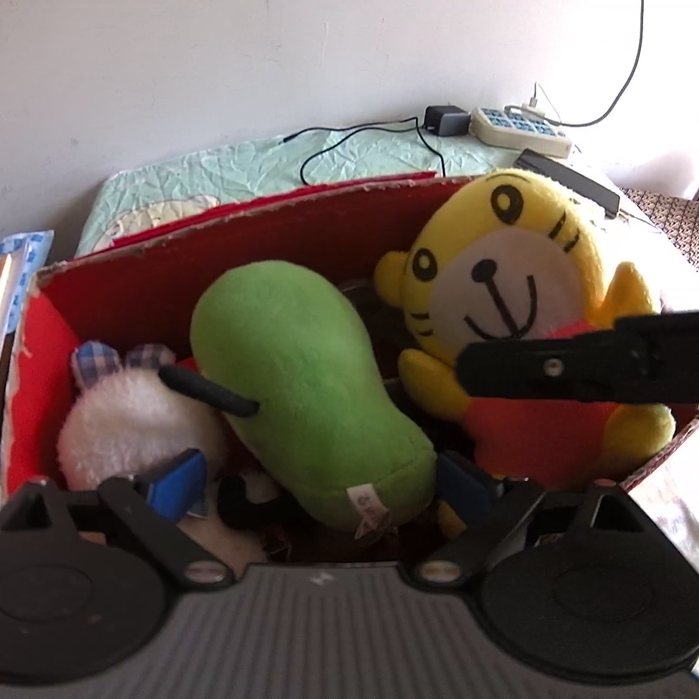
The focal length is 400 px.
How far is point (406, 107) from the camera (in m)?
0.53
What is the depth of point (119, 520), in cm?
7.4
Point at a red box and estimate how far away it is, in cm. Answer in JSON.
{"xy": [128, 294], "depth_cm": 20.4}
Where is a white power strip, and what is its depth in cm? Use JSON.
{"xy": [514, 129], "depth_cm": 48.6}
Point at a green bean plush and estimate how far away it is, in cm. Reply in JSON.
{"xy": [284, 355], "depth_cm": 14.8}
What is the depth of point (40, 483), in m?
0.08
